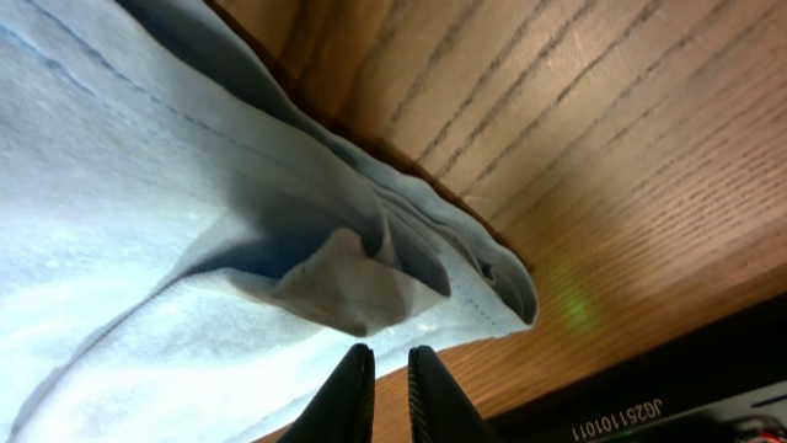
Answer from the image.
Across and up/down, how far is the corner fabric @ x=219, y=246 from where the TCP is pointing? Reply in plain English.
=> Approximately 4.9 centimeters to the left and 1.7 centimeters up.
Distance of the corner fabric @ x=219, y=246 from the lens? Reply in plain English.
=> The depth is 11.3 centimeters.
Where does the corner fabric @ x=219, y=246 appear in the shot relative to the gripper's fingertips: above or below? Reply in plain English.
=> In the shot, the corner fabric @ x=219, y=246 is above the gripper's fingertips.
